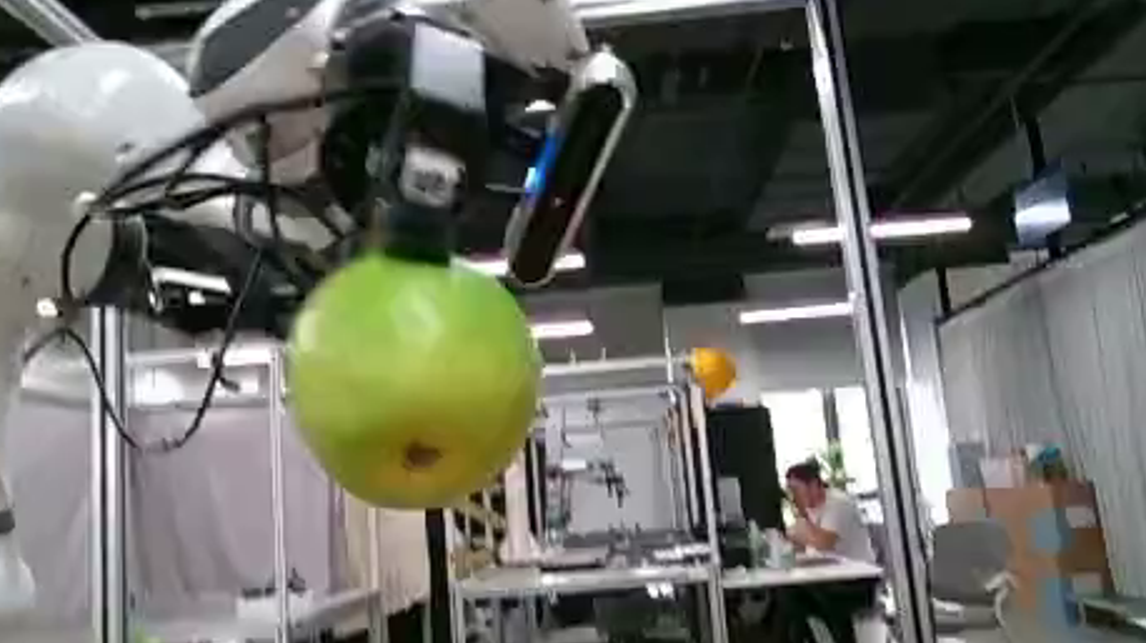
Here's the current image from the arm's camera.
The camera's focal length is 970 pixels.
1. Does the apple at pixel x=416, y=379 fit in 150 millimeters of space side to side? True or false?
True.
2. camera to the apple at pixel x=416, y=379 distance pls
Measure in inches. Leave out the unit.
12.9
